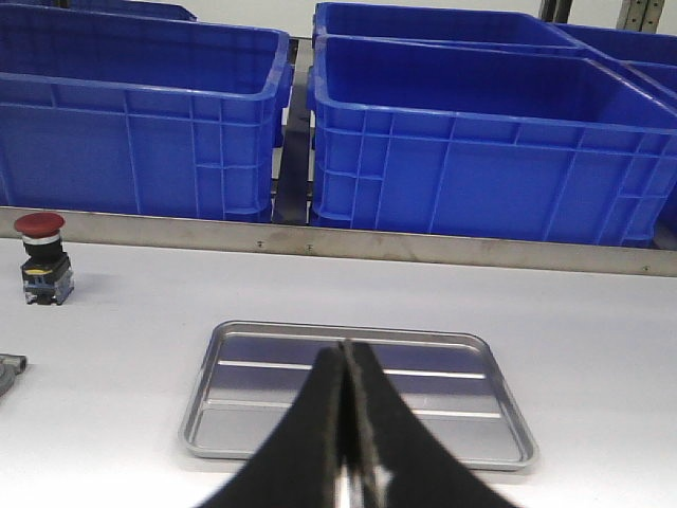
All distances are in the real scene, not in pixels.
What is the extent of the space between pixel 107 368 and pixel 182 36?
0.551 m

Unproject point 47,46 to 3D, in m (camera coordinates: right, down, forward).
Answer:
(-0.426, -0.289, 0.776)

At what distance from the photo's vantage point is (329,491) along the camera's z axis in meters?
0.064

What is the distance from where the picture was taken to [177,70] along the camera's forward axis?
0.802 m

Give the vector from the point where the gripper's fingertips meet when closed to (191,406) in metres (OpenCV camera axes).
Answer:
(-0.104, 0.084, 0.254)

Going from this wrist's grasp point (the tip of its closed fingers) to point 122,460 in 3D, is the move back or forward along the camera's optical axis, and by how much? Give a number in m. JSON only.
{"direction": "forward", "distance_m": 0.212}

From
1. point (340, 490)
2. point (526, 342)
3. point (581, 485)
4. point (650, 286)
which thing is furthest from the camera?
point (650, 286)

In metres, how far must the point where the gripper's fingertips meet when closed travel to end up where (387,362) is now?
0.330

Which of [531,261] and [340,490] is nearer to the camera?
[340,490]

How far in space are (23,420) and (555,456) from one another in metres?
0.362

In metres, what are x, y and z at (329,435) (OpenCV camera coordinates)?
(-0.001, 0.029, 0.078)

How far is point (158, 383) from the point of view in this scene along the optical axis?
0.394 meters

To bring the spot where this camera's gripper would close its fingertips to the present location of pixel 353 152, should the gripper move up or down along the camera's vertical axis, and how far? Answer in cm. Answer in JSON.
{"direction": "up", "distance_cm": 12.7}

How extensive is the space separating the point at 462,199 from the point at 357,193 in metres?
0.119

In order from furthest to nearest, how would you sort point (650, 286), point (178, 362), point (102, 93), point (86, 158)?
point (650, 286)
point (86, 158)
point (102, 93)
point (178, 362)

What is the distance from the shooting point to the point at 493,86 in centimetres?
83.4

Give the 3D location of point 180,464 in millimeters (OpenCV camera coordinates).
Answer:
(-97, 139, 329)

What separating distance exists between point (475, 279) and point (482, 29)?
2.339ft

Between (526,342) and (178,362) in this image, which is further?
(526,342)

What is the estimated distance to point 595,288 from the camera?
23.25 inches

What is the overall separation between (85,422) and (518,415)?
0.996 ft

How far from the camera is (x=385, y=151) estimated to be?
554 mm

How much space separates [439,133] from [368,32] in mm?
637

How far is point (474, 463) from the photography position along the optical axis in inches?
13.57

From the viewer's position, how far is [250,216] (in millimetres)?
598

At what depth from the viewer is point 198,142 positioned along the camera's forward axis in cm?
54.6

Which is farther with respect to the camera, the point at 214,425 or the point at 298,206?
the point at 298,206
